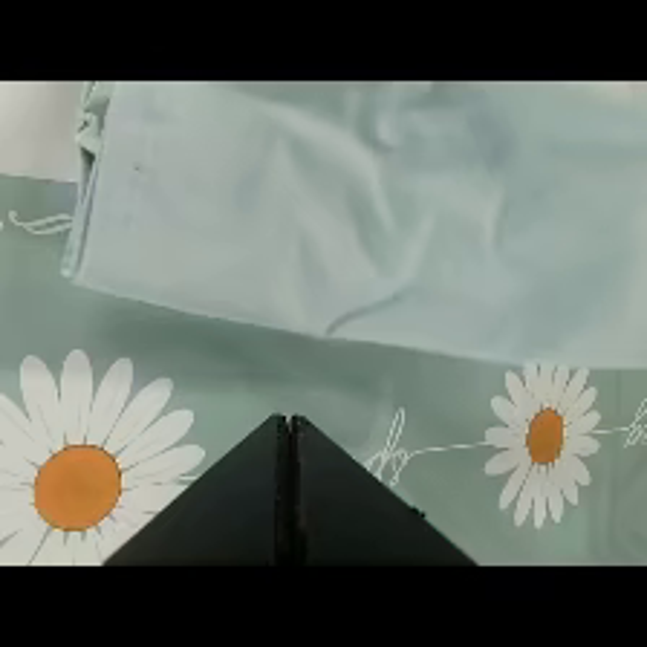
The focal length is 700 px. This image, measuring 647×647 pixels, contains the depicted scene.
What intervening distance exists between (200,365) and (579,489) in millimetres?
309

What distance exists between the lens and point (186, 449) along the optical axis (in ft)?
1.08

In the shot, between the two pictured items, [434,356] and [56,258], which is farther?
[434,356]

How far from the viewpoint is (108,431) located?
30.9 cm

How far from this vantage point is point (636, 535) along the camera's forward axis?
0.53 meters

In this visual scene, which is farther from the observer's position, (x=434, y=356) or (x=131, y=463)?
(x=434, y=356)

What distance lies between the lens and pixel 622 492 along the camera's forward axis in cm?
52.3

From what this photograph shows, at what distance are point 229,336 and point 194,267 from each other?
0.124 ft

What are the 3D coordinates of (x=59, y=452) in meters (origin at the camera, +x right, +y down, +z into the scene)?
(-0.104, 0.051, 0.298)

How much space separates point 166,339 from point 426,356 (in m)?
0.16

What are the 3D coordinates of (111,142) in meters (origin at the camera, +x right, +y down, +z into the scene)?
(-0.083, -0.084, 0.302)

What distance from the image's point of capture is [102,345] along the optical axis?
30.6 centimetres

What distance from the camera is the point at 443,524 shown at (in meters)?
0.42

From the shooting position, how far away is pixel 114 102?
0.988ft

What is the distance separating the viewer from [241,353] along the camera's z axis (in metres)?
0.34

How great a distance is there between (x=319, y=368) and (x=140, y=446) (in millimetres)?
103

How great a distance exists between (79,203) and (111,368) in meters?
0.07

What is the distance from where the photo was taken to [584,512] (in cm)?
49.7

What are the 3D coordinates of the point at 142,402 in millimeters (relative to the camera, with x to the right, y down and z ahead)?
(-73, 31, 317)

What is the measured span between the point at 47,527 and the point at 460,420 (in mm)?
246

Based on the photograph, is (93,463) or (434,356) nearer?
(93,463)
